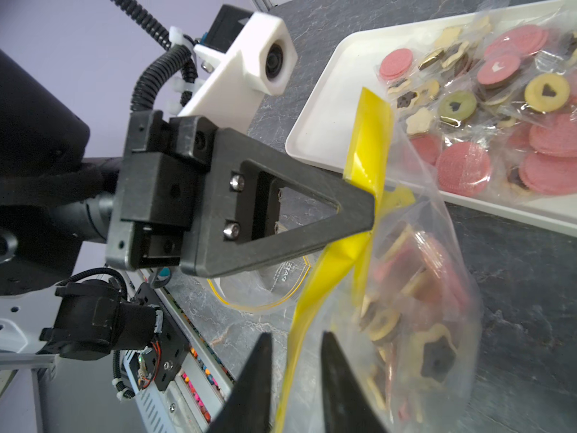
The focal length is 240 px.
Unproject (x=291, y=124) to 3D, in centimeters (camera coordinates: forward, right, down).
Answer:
(43.0, 0.7, -15.4)

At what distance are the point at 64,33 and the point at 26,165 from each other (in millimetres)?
564

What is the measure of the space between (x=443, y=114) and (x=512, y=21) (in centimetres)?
15.1

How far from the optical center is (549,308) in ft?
0.60

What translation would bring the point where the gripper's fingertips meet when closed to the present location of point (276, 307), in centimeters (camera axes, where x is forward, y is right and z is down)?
(21.4, -1.7, 5.9)

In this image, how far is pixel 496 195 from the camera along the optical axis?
21.3 cm

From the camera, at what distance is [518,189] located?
20.9cm

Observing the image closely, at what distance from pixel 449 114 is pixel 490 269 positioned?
0.451 feet

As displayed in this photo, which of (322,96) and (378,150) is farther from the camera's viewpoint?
(322,96)

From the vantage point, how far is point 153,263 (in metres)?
0.10

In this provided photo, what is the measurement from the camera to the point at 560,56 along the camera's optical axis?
0.20 meters

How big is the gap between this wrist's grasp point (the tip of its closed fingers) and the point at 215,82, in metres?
0.11

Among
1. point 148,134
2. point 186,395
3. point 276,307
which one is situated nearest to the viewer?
point 148,134

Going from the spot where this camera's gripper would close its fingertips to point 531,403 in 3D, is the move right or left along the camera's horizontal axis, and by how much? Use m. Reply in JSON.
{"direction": "right", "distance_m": 0.170}

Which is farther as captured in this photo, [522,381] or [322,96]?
[322,96]

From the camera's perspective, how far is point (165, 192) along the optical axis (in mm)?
90

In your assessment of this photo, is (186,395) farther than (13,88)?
Yes

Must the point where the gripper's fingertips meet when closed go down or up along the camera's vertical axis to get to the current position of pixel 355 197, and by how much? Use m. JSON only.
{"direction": "up", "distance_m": 0.055}

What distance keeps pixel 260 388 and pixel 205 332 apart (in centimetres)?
33.3

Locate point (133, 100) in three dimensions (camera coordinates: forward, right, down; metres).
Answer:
(0.104, -0.066, -0.047)

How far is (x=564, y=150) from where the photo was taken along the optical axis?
7.31 inches

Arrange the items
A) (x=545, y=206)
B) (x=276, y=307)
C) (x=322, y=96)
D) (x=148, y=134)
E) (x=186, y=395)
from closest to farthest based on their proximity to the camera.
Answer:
(x=148, y=134)
(x=545, y=206)
(x=276, y=307)
(x=186, y=395)
(x=322, y=96)

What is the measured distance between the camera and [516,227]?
0.688 feet

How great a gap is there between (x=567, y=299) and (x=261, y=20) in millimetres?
274

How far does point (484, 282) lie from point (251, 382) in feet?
0.75

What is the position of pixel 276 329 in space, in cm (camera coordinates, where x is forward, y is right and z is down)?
(30.1, -1.5, 12.9)

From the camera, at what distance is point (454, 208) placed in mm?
242
